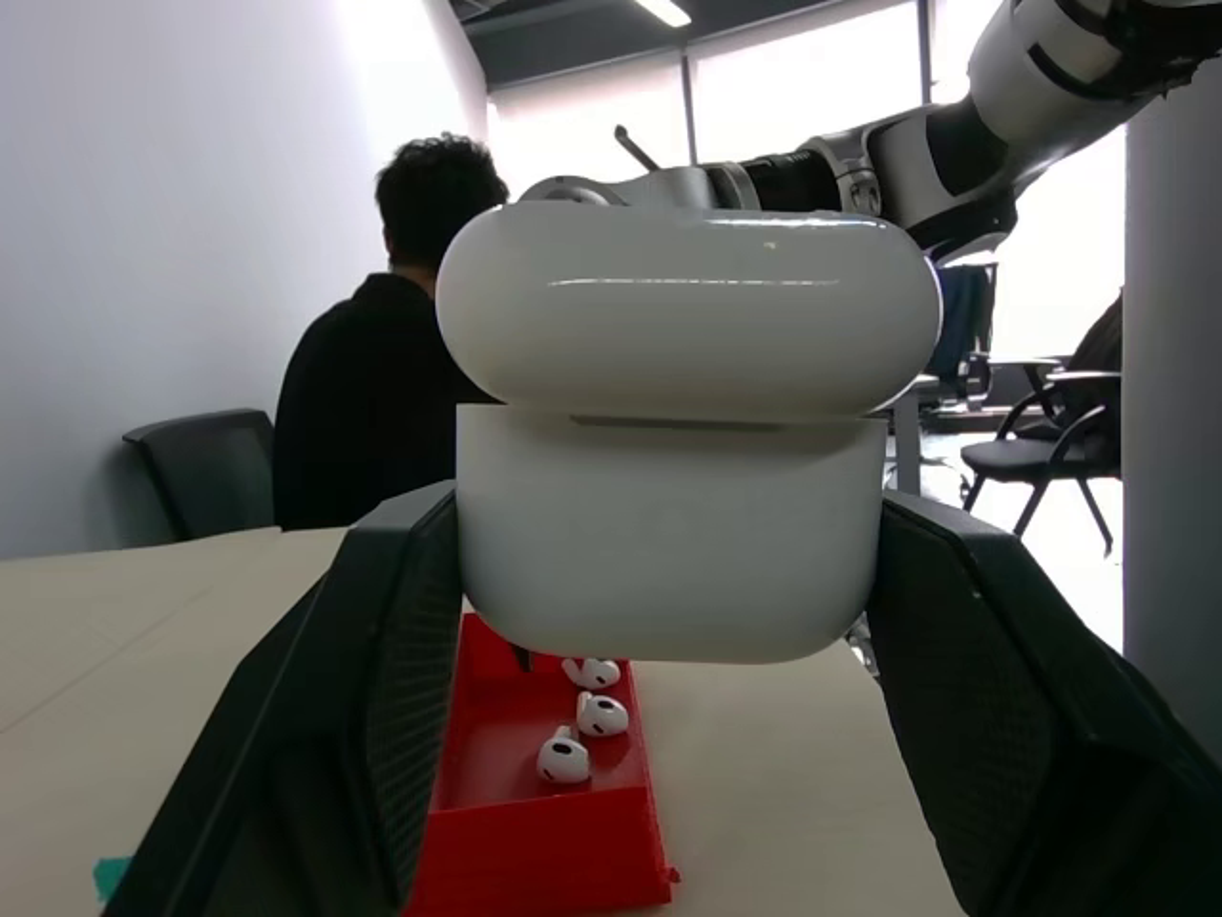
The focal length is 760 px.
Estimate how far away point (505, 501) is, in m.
0.087
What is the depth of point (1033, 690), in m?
0.060
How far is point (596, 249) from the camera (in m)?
0.076
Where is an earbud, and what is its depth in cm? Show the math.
Location: (562, 755)
Edges: (546, 743), (583, 780)
Span in pixels = sqrt((583 - 546)**2 + (780 - 743)**2) = 52 px
Physical span ~ 1.9 cm
Depth = focal length * physical span / span in pixels = 760 * 1.9 / 52 = 27.8 cm
